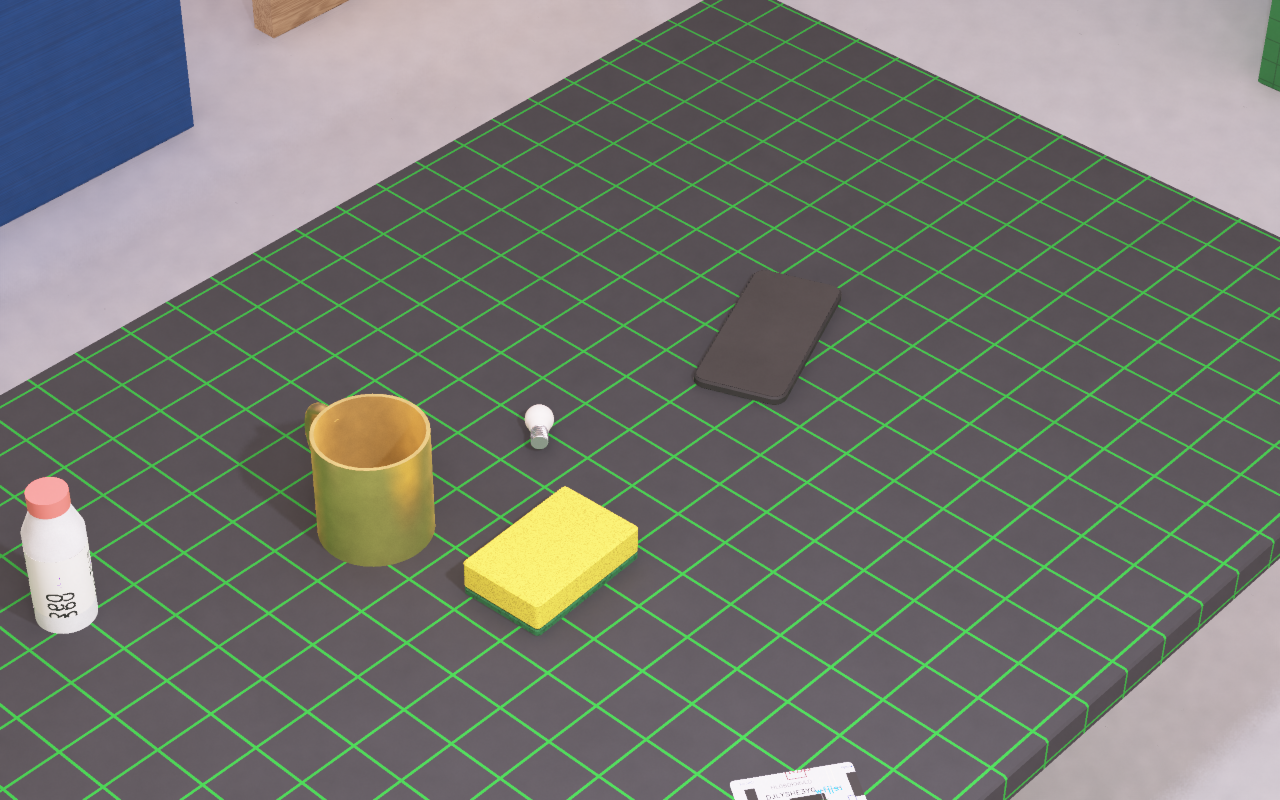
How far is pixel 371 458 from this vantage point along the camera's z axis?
208.0 centimetres

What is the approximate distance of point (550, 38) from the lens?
3.906 m

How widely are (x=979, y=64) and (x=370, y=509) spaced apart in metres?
2.052

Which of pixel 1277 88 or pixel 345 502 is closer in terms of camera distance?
pixel 345 502

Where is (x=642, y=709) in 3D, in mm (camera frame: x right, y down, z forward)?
(2, 214, 1924)

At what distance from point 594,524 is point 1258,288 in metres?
0.643

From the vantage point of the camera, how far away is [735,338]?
2.238 metres

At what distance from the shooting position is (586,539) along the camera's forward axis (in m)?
2.014

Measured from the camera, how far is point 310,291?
2296 millimetres

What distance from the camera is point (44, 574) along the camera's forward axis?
6.373 feet

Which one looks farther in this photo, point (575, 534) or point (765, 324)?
point (765, 324)

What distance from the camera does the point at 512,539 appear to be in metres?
2.013

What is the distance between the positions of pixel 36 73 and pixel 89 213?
20.1 centimetres

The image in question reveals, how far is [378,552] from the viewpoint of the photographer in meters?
2.027

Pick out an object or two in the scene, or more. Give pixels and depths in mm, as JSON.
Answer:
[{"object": "mug", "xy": [371, 498], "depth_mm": 1994}, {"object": "bulb", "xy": [539, 425], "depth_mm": 2135}]

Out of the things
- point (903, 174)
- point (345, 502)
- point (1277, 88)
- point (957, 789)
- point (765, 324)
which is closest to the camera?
point (957, 789)

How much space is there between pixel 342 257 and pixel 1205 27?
196.8cm

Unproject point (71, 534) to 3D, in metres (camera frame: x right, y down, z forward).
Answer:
(-0.395, 0.094, 1.932)
